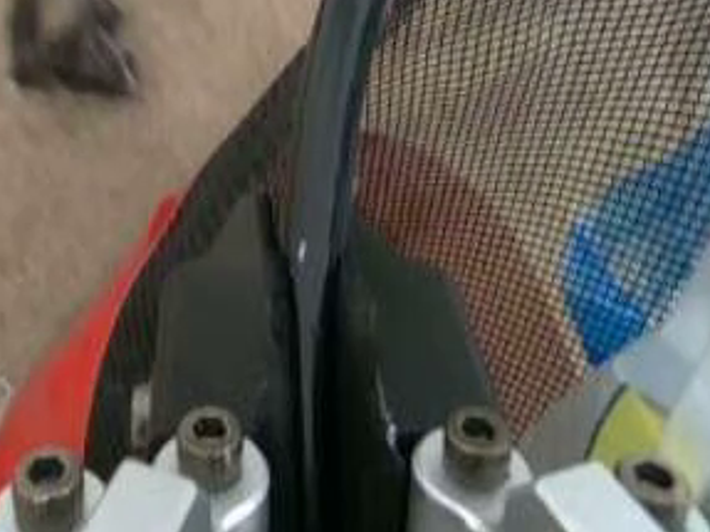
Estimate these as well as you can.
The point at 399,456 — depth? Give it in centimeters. about 9.5 centimeters
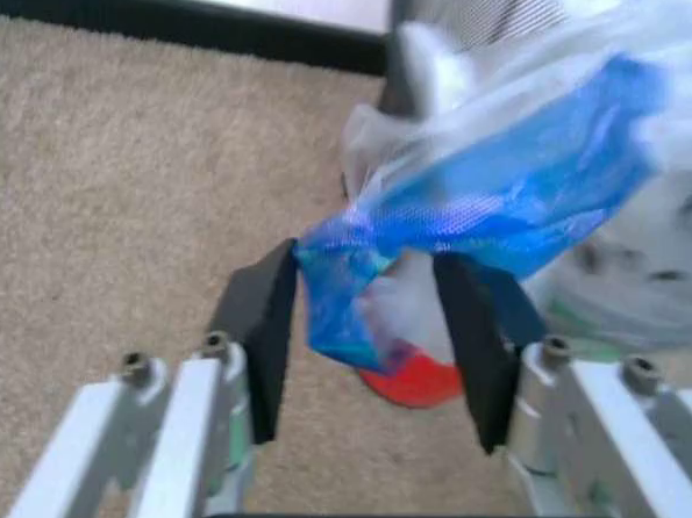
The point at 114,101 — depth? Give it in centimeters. about 42.1 centimeters
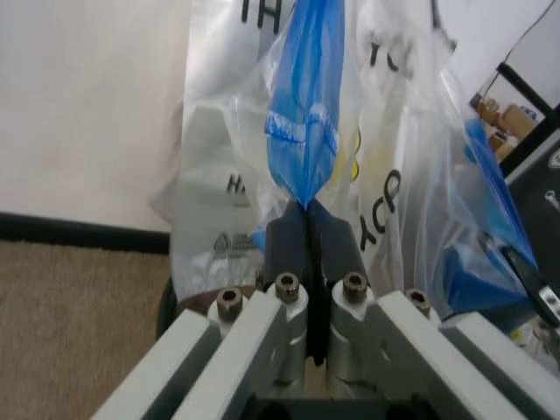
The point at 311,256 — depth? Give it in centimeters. about 10.8 centimeters
